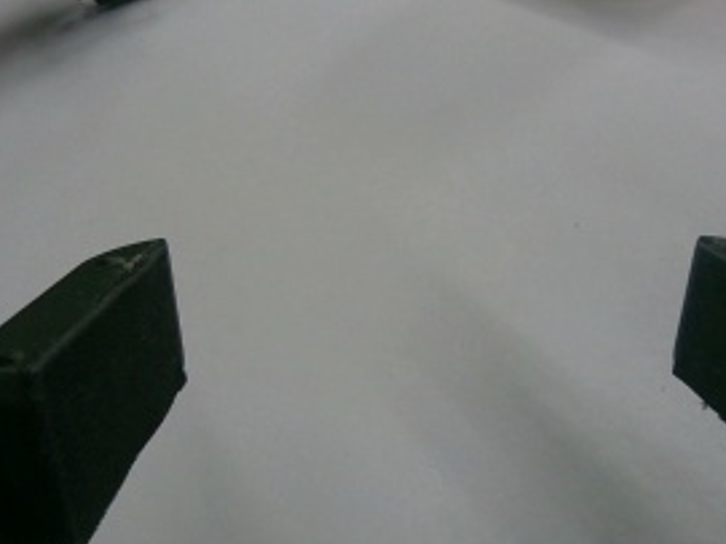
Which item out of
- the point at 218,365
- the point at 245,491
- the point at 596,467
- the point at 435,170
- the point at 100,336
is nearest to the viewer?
the point at 100,336

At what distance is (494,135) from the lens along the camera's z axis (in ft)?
0.714

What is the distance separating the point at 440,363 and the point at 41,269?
18.9 centimetres

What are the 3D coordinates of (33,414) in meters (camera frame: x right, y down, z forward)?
(-0.036, 0.016, 0.065)

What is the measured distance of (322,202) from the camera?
0.227 metres

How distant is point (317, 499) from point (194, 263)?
11.0 centimetres

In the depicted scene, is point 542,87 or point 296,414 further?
point 542,87

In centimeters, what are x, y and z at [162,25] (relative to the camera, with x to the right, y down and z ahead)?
(-12.3, -15.2, 36.4)

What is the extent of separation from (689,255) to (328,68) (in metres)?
0.185

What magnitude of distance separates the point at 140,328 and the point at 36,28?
1.430ft

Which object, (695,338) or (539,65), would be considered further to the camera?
(539,65)

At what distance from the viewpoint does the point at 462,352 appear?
0.170 m

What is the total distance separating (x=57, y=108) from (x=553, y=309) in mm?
309

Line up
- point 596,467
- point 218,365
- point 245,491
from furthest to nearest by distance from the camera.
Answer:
1. point 218,365
2. point 245,491
3. point 596,467

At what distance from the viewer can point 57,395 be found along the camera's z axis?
0.224 feet

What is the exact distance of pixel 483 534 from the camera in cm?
13.9

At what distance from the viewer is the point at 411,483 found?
15.2cm

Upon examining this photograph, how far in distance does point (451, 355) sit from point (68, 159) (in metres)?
0.239

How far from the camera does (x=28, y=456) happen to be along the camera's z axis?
0.220 ft

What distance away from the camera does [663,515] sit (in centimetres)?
12.8

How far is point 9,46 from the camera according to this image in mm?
425

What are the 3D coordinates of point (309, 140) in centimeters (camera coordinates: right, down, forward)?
(-2.3, -5.6, 25.2)

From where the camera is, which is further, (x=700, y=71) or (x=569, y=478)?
(x=700, y=71)
